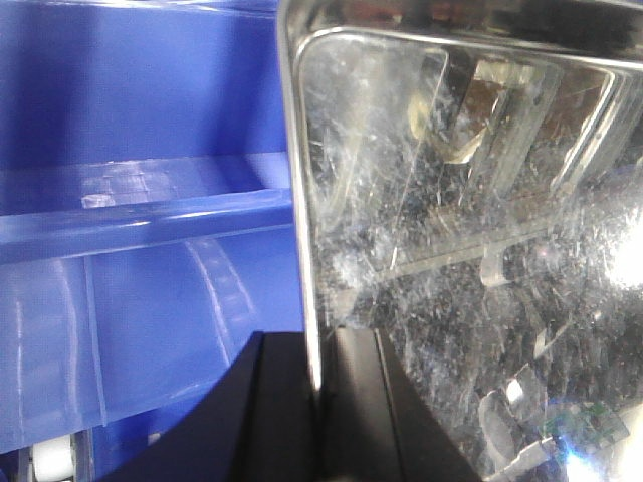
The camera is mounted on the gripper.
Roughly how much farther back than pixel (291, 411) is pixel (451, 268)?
roughly 8.9 cm

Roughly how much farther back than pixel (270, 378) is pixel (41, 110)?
roughly 37.0 cm

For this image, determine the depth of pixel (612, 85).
roughly 22.5 cm

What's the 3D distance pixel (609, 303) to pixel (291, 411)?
roughly 18.7 cm

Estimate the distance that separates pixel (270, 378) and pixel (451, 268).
roughly 10.0 cm

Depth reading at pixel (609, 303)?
roughly 21.7 cm

